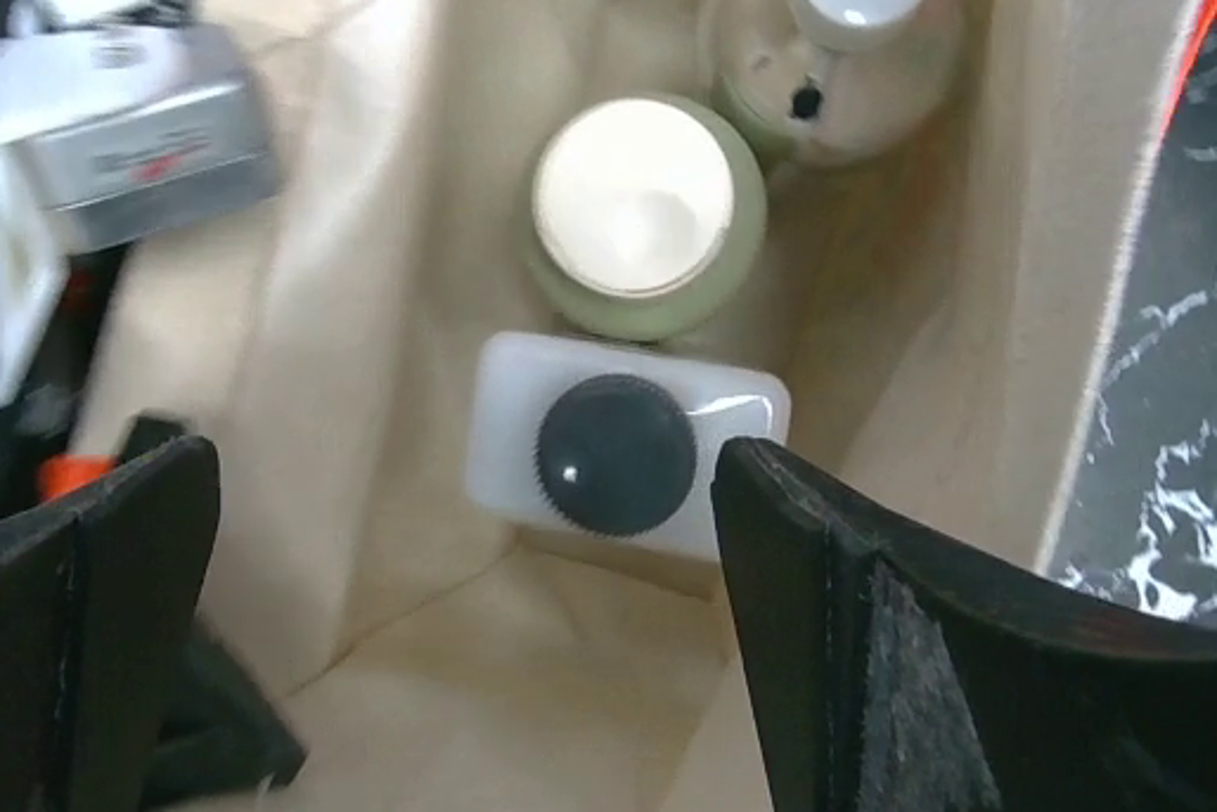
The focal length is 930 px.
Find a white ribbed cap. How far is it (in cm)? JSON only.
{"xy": [635, 200], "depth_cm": 22.0}
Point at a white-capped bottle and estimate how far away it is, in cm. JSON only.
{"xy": [834, 27], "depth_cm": 20.7}
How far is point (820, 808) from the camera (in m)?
0.104
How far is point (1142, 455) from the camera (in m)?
0.347
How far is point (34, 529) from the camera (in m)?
0.098
